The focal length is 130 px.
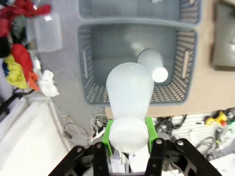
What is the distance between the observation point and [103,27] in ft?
1.264

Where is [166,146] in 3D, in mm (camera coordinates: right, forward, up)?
(41, 101, -48)

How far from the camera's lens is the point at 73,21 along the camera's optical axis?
1.139 meters

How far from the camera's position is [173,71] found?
450mm

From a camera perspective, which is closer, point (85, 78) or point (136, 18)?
point (136, 18)

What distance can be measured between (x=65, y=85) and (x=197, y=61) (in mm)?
1365

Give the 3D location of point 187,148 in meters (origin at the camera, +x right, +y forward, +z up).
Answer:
(0.053, 0.087, -0.045)

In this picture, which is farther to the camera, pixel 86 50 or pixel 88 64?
pixel 88 64

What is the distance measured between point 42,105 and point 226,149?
7.063ft

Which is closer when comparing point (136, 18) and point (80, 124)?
point (136, 18)

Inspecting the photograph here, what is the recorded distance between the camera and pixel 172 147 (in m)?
0.098

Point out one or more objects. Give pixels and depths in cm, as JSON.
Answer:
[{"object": "grey basket", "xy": [85, 66], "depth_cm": 36.3}]

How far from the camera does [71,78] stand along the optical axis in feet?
4.630

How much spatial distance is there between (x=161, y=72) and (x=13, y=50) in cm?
146.0

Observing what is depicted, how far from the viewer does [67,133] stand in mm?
1819

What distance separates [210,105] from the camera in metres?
0.527

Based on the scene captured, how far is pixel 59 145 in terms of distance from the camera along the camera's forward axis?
1645 millimetres

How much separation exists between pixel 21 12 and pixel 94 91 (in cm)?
125.2
